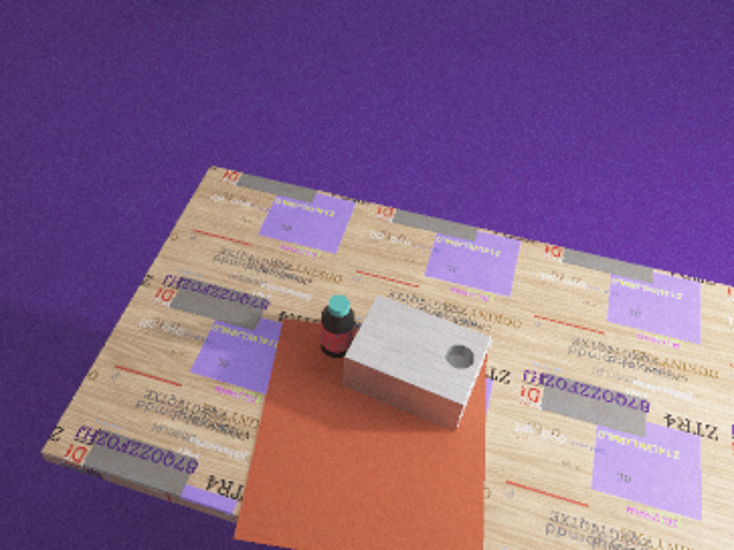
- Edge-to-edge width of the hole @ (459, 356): 0.041 m
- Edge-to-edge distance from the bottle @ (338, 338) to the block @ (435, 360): 0.012 m
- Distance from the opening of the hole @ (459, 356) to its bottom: 0.025 m
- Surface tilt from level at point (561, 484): 0 deg
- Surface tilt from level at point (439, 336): 1 deg
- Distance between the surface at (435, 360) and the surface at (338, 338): 0.144 m
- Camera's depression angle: 50 deg
